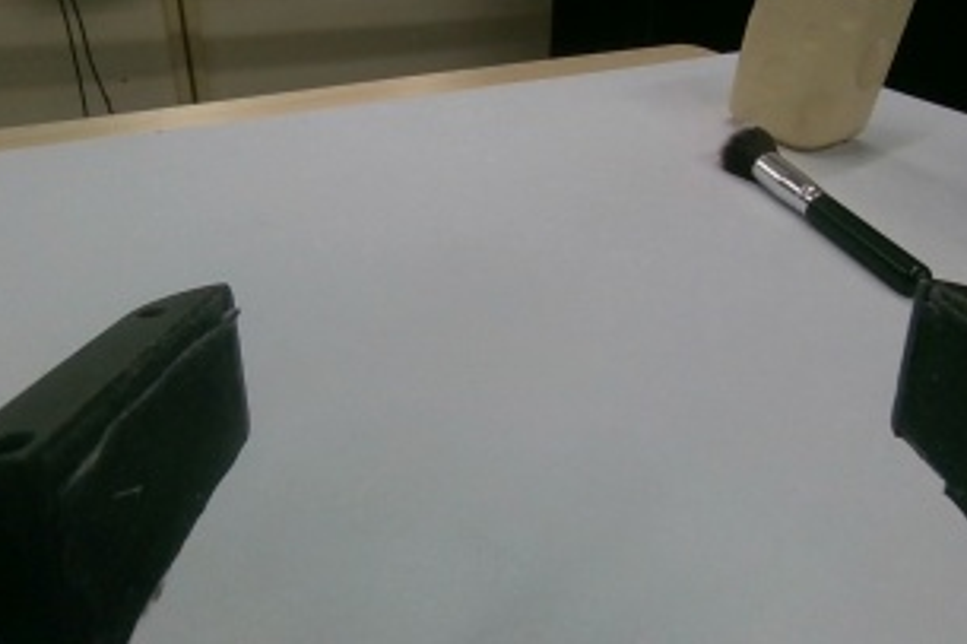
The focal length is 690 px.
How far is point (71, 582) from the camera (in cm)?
5.8
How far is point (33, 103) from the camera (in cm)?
129.6
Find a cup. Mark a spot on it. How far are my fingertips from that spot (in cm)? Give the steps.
Where the fingertips would meet: pixel (560, 309), depth ~ 11.4 cm
Cup: pixel (829, 17), depth ~ 43.2 cm
Ahead = object depth - fingertip depth = 43.2 - 11.4 = 31.8 cm
Right of the fingertips ~ 19.7 cm
Down from the fingertips ~ -16.3 cm
Total distance = sqrt(ahead**2 + right**2 + down**2) = sqrt(31.8**2 + 19.7**2 + (-16.3)**2) = 40.8 cm
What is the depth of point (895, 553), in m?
0.21
